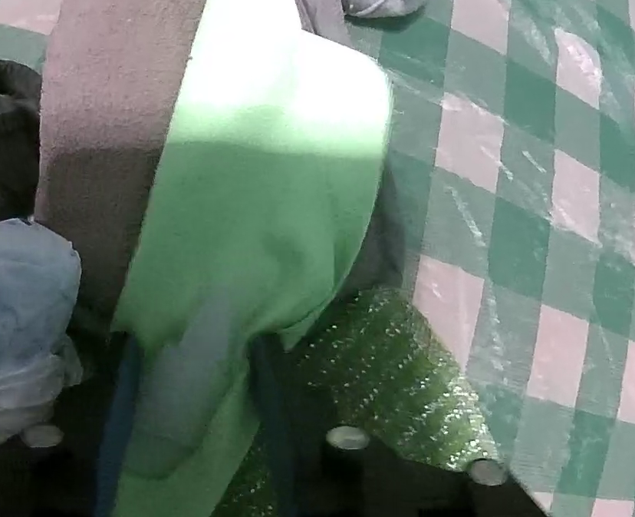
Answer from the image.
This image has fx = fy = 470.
camera proximity the light green cloth near (269, 193) vs the surface at (541, 396)	The light green cloth near (269, 193).
the green sparkly scourer near (369, 387) distance from lens	12cm.
nearer item, the surface at (397, 40) vs the surface at (332, 145)	The surface at (332, 145).
distance from the green sparkly scourer near (369, 387) to the light green cloth near (269, 193)	6cm.
